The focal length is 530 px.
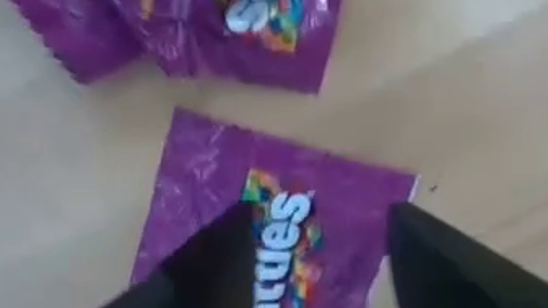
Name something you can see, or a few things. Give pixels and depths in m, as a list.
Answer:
- single purple-magenta packet (277,245): 0.148 m

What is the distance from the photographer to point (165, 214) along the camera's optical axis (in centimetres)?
15.2

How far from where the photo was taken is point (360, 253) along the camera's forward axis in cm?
15.2

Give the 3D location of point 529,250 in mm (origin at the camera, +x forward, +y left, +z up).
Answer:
(164, -80, -30)

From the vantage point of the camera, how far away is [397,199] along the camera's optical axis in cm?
15.4

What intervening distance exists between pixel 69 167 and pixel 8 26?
1.57 inches

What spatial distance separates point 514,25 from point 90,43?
0.112 metres

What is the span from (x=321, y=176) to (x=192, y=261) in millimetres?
75

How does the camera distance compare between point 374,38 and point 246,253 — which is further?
point 374,38

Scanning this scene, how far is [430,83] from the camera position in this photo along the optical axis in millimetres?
146

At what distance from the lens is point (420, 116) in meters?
0.149

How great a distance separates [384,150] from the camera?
15.1cm

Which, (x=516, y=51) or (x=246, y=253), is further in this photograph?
(x=516, y=51)

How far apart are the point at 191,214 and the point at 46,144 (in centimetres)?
4.4

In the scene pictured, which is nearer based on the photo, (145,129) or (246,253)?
(246,253)

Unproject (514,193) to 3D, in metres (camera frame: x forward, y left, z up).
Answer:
(0.158, -0.072, -0.012)

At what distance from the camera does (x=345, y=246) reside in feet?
0.494

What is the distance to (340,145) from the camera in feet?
0.492
